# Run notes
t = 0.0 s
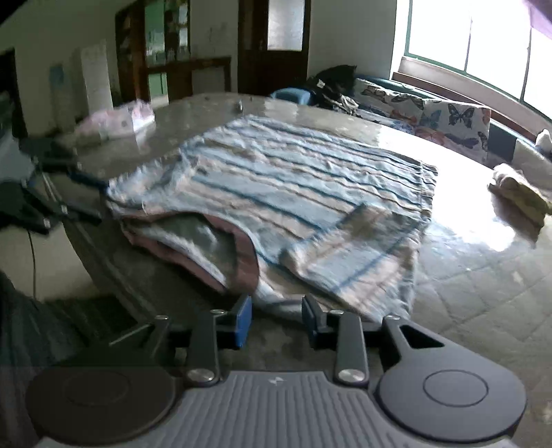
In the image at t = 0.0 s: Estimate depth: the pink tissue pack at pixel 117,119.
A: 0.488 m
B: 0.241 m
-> A
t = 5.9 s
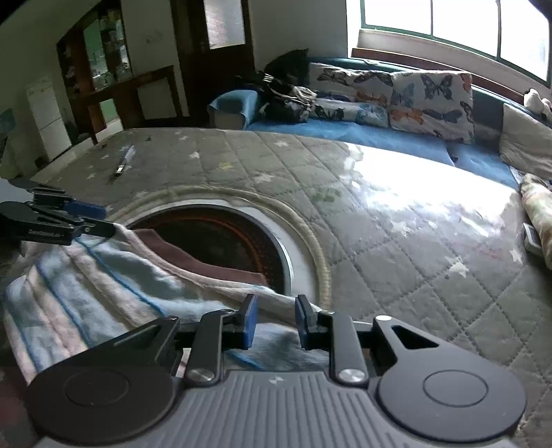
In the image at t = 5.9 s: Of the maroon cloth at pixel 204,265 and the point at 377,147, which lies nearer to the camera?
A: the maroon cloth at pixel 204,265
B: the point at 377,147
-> A
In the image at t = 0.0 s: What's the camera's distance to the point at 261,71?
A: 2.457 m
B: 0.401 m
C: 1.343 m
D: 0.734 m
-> A
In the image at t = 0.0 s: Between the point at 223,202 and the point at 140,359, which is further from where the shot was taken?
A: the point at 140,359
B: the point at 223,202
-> B
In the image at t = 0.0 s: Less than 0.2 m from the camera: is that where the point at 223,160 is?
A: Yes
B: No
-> B
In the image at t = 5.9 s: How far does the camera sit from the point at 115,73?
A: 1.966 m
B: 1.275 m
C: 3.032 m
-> A
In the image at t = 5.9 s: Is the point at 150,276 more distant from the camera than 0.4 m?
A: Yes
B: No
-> B
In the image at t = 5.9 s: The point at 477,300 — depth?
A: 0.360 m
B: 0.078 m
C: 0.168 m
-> C
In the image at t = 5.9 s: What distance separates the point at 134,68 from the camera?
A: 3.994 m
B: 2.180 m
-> B
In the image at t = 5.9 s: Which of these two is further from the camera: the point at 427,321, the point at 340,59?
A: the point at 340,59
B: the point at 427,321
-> A
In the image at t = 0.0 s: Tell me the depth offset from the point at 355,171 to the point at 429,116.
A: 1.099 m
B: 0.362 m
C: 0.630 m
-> A
